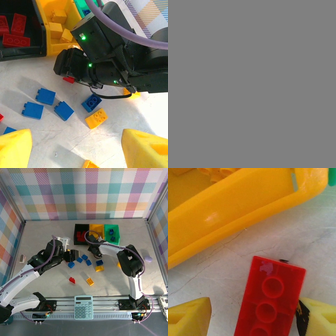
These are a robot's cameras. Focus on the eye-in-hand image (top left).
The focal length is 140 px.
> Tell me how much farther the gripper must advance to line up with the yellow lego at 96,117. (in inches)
About 8.4 in.
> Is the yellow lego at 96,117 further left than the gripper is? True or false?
false
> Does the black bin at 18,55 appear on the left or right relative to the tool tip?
That's left.
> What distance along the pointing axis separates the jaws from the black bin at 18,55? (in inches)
10.1 in or so.
